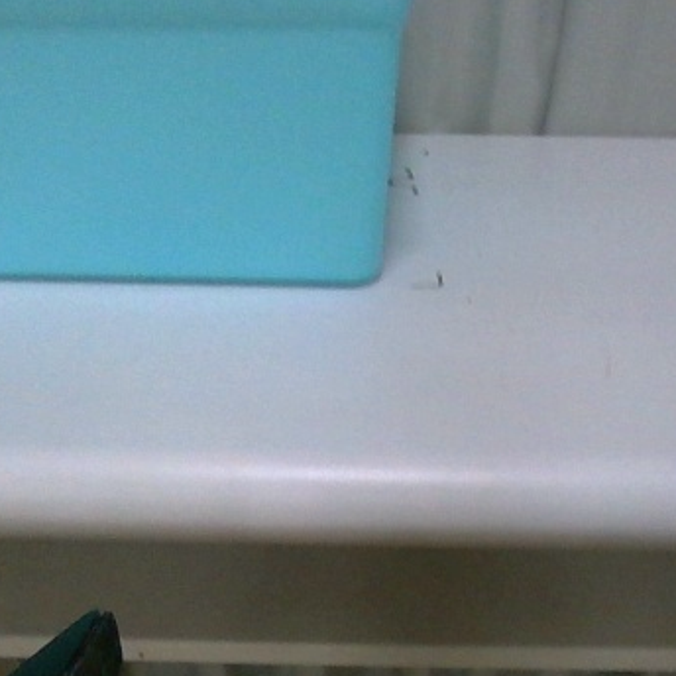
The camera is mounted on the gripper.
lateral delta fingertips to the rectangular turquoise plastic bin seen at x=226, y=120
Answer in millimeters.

Left 56 mm.

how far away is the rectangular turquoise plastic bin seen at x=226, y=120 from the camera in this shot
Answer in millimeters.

299 mm.

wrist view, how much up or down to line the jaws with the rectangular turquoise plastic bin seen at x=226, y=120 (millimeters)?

Up 29 mm.

